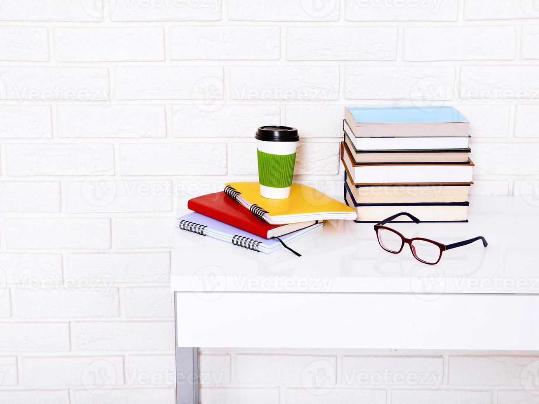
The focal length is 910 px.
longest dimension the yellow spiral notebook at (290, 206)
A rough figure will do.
Around 20 cm

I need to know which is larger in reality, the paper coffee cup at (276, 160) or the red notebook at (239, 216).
The red notebook

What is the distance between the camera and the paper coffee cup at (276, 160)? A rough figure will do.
Around 142 cm

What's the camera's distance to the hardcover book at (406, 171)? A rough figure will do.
Around 141 cm

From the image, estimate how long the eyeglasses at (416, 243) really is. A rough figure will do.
Around 16 cm

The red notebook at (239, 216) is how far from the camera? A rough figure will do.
Around 136 cm

